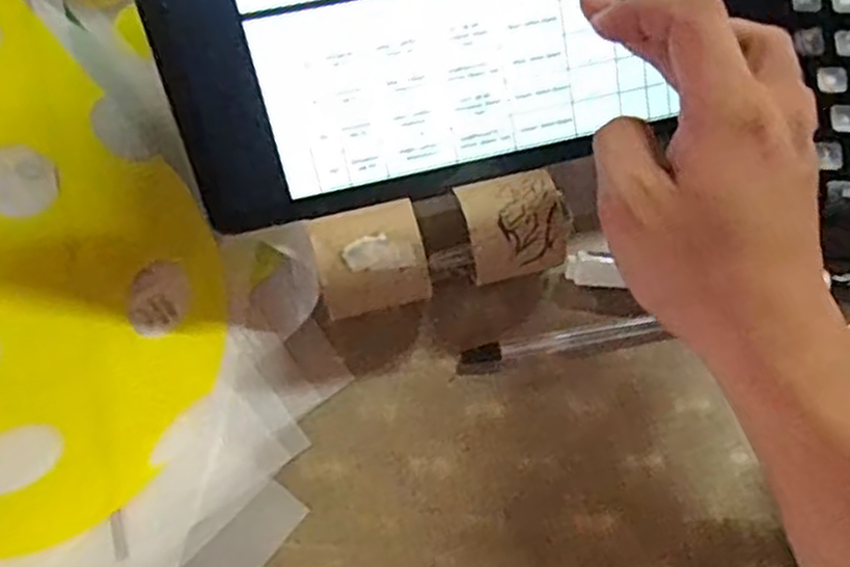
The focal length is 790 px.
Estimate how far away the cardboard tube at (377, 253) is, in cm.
33.0
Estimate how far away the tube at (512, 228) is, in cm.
33.8
